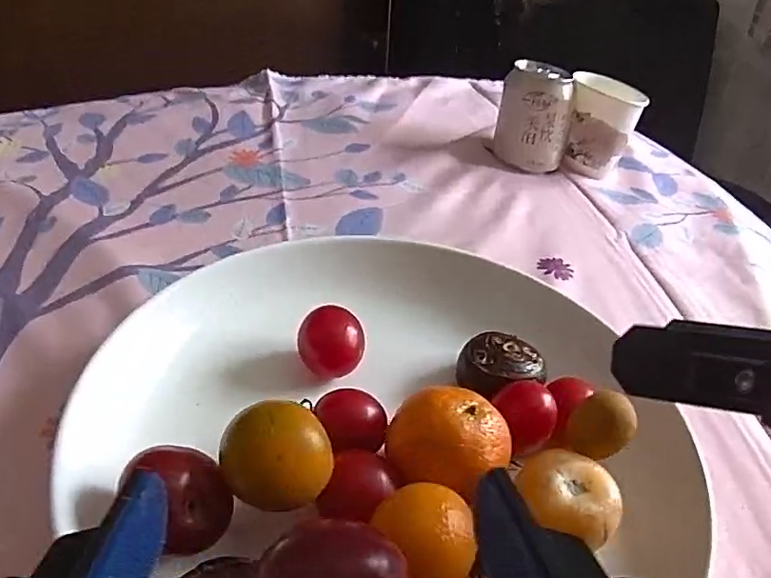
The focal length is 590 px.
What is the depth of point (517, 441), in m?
0.22
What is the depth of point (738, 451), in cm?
24.7
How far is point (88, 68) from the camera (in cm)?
99.4
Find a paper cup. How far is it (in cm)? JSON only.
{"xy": [603, 109], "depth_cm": 43.7}
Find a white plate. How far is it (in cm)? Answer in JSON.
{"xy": [207, 348], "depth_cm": 26.1}
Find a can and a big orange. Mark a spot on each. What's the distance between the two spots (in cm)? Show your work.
Can: pixel (535, 95), depth ≈ 43.5 cm
Big orange: pixel (445, 435), depth ≈ 19.6 cm
Offset in the image plane ≈ 27.0 cm
Depth offset = 43.5 - 19.6 = 23.9 cm
Total distance = √(offset in the image plane² + depth offset²) = √(27.0² + 23.9²) = 36.1 cm
